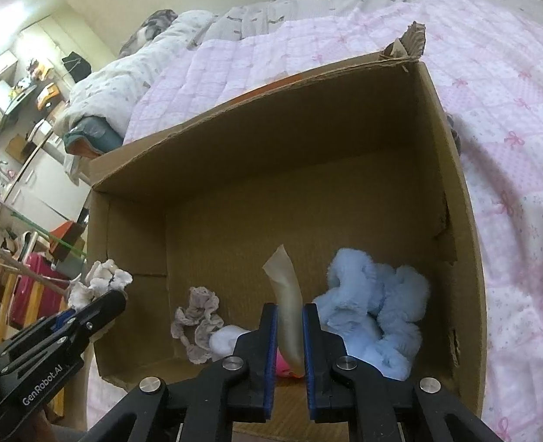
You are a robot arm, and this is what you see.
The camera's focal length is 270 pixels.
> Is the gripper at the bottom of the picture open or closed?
Nearly or fully closed
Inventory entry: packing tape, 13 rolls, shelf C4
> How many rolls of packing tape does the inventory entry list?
The entry lists 13 rolls of packing tape.
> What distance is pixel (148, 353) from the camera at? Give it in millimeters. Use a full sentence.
As far as I can tell, pixel (148, 353) is 233 millimetres from the camera.
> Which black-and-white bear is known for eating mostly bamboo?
The giant panda is known for eating mostly bamboo.
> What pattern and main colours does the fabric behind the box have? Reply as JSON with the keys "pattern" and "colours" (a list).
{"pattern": "floral", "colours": ["white", "pink"]}
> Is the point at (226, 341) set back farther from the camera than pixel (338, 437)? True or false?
true
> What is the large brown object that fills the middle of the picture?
It is an open cardboard box.
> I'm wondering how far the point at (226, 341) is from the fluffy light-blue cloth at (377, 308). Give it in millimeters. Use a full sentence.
The fluffy light-blue cloth at (377, 308) and the point at (226, 341) are 127 millimetres apart.
